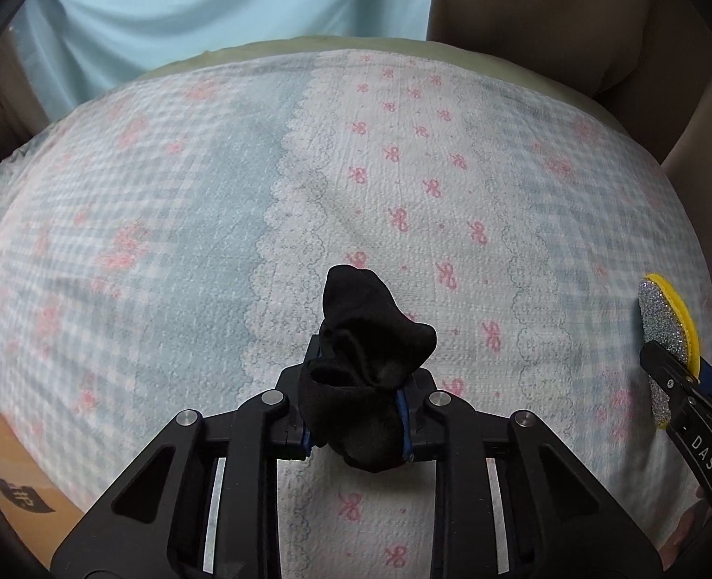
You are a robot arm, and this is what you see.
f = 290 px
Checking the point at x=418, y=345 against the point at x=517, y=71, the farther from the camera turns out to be the point at x=517, y=71.
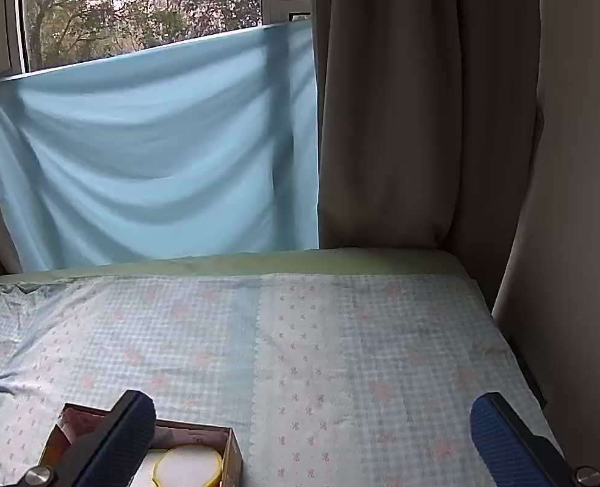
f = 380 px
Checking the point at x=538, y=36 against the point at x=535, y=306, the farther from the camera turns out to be the point at x=535, y=306.
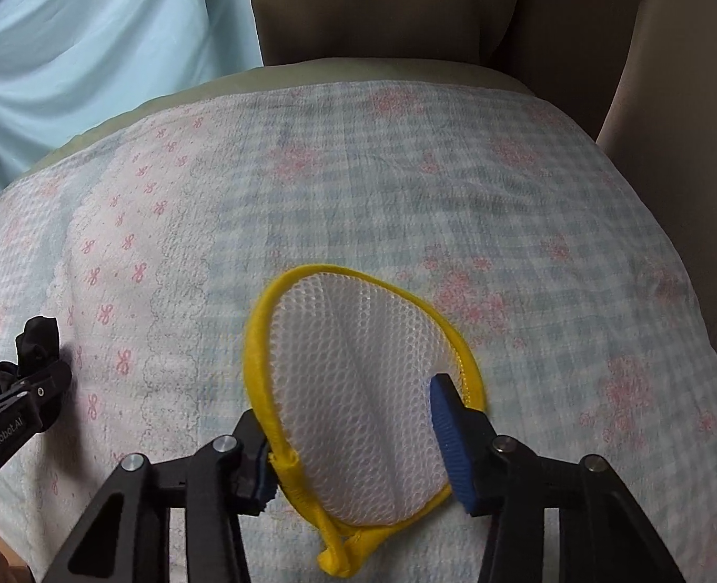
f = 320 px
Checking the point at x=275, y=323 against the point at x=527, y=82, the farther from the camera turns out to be the point at x=527, y=82.
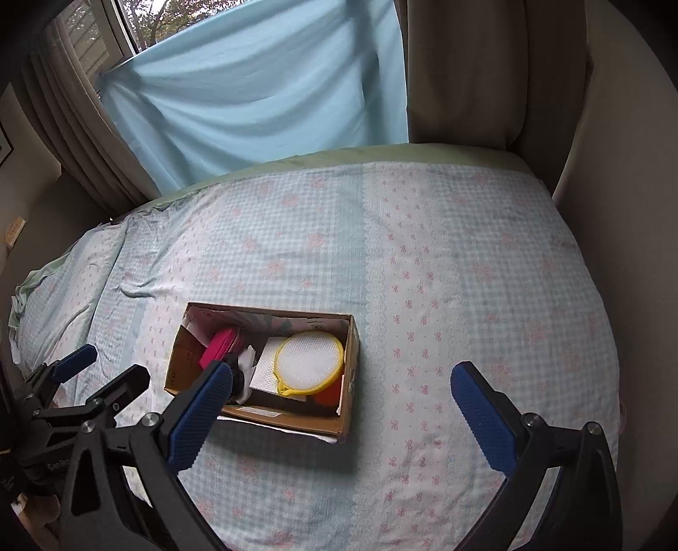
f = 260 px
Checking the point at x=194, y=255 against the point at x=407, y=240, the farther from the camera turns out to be the point at x=194, y=255.
